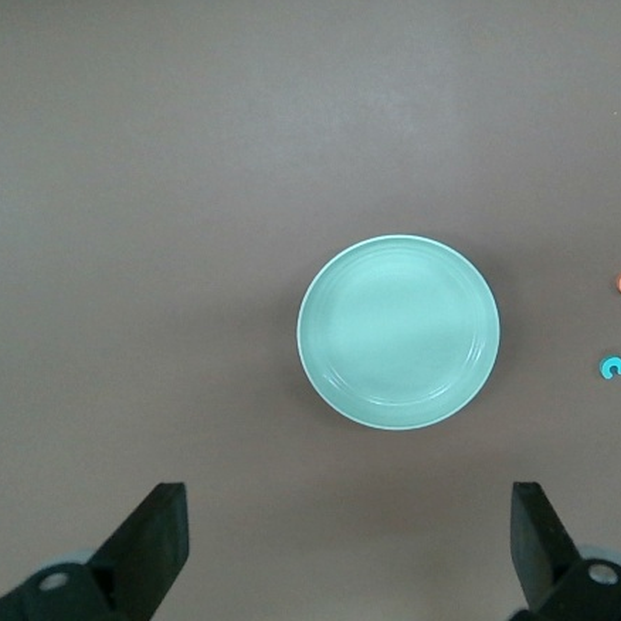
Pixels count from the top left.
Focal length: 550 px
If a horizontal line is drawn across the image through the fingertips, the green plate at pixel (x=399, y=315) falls above it.
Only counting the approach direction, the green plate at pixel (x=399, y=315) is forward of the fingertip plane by 0.393 meters.
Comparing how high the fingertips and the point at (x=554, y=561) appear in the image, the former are higher.
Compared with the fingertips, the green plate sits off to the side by 0.023 meters to the right.
